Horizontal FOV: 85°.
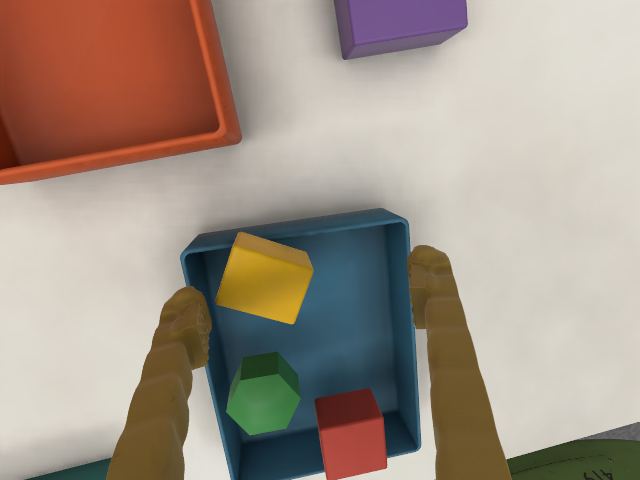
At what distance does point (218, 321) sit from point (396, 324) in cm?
13.4

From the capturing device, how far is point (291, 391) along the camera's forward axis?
0.21 m

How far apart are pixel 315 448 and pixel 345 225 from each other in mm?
182

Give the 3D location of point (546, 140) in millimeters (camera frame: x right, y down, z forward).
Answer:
(172, -76, 266)

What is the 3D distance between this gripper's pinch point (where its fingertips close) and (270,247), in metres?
0.04

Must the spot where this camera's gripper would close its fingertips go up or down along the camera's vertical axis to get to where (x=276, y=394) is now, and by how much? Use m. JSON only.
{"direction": "down", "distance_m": 0.064}

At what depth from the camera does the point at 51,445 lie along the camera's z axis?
0.879 feet

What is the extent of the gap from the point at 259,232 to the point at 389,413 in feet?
0.64

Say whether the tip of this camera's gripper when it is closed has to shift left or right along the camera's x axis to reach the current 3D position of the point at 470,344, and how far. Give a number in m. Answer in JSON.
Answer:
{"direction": "right", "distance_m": 0.046}

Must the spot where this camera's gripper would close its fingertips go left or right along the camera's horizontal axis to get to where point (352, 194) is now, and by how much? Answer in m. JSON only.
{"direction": "right", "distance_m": 0.030}

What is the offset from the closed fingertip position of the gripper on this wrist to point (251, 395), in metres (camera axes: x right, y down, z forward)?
(-0.033, 0.064, 0.025)

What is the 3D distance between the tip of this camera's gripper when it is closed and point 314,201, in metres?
0.10

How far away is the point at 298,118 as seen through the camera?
23.7 centimetres

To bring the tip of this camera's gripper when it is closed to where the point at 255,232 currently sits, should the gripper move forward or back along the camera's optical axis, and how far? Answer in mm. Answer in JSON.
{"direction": "forward", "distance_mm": 53}

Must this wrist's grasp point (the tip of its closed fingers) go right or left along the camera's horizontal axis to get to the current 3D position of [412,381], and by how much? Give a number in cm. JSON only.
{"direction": "right", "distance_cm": 7.2}

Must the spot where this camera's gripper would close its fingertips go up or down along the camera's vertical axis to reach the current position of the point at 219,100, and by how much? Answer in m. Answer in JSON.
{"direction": "up", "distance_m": 0.082}

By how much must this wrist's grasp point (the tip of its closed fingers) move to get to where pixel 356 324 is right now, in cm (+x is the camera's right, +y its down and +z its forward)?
(3.5, 4.3, 10.5)

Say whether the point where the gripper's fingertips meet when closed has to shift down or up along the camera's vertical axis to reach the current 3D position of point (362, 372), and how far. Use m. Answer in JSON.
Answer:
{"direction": "down", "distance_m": 0.085}

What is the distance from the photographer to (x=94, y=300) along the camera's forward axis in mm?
247

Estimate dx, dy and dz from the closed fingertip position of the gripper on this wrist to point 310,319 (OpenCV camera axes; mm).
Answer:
(-1, 37, 98)
